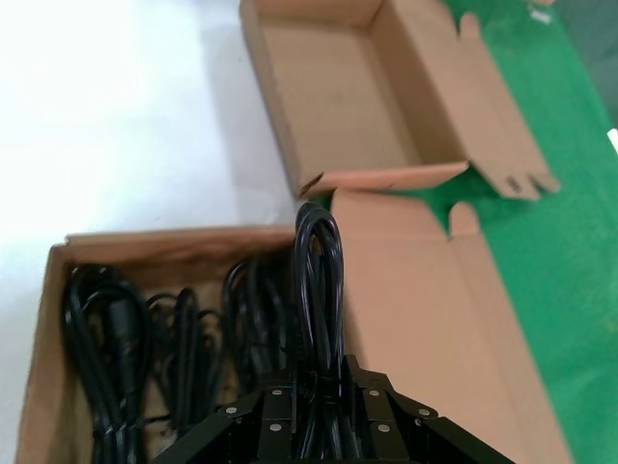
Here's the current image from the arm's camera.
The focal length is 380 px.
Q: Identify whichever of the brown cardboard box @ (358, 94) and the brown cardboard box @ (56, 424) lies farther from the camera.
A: the brown cardboard box @ (358, 94)
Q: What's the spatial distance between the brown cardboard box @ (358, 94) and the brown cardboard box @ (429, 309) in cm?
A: 25.7 cm
